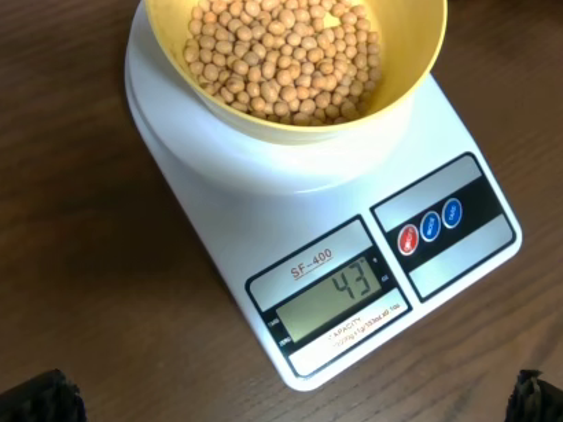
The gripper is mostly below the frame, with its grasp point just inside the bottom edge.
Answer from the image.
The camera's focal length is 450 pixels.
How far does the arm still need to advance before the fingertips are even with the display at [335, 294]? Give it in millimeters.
116 mm
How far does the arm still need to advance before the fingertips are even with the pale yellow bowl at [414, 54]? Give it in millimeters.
136 mm
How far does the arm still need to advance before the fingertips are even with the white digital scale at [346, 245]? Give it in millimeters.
128 mm
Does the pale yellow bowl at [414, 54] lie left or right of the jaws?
right
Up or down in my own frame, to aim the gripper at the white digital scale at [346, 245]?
down
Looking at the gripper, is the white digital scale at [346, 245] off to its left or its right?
right
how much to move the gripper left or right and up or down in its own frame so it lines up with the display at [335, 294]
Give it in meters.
0.019 m right / 0.046 m down
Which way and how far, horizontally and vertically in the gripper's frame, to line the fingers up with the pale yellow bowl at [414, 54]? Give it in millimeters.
50 mm right / 62 mm up
